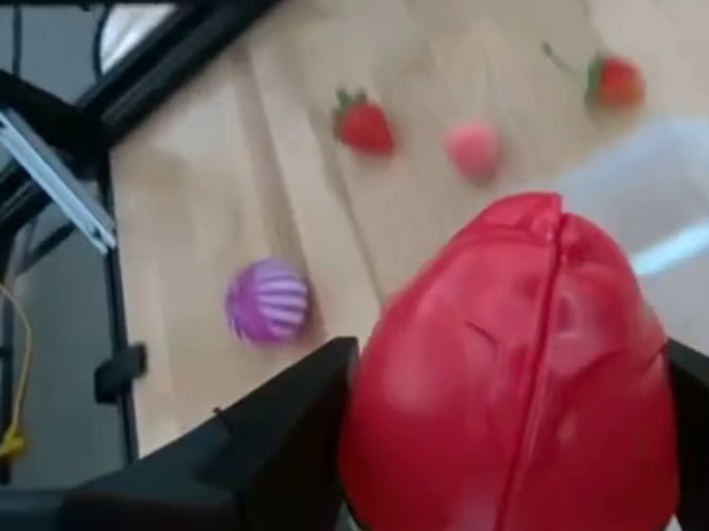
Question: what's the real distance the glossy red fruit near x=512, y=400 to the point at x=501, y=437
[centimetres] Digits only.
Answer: 0.4

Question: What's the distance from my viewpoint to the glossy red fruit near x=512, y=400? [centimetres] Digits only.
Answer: 6.8

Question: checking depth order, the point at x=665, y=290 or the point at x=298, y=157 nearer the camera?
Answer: point at x=665, y=290

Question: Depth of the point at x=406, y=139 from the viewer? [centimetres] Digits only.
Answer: 40.7

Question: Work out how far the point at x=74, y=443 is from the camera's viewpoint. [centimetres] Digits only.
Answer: 190.9

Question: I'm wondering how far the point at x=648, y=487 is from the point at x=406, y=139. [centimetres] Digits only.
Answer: 35.4

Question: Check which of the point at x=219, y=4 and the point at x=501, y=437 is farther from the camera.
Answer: point at x=219, y=4

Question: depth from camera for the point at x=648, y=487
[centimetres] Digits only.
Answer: 7.0

